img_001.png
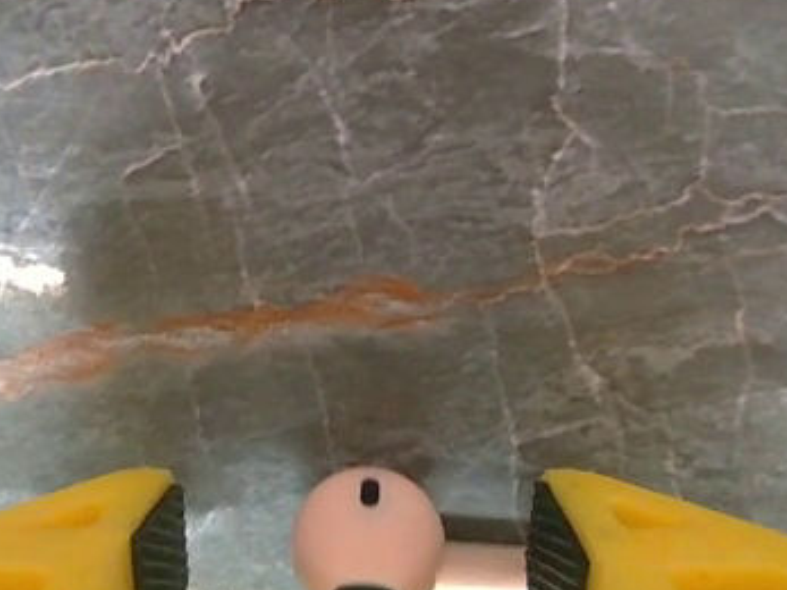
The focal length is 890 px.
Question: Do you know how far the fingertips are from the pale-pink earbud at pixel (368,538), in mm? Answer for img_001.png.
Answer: Around 6 mm, I'd say.

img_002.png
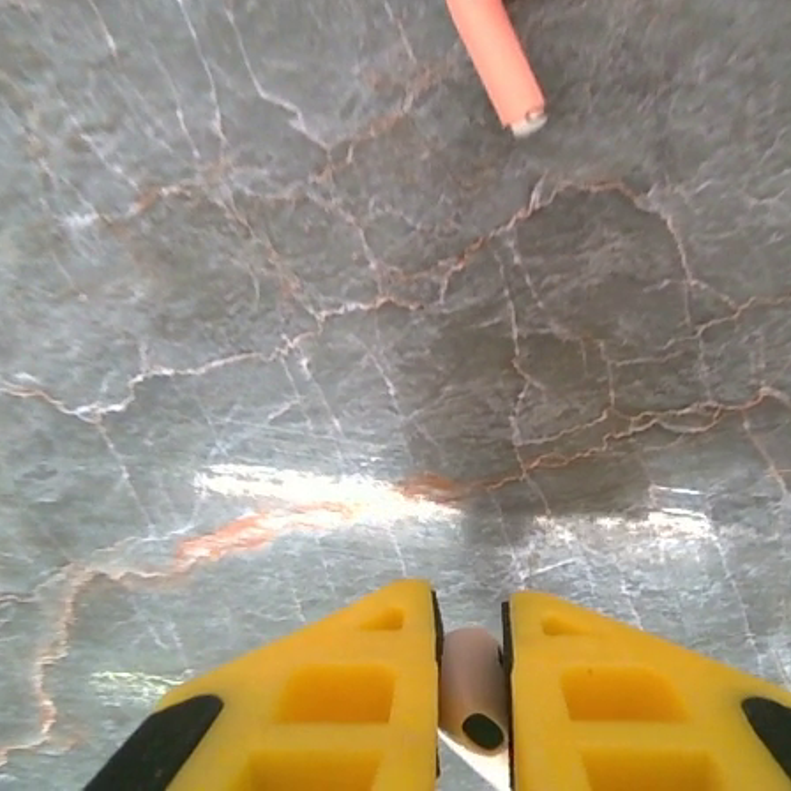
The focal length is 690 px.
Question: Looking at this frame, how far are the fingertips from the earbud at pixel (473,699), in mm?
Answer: About 10 mm straight-line.

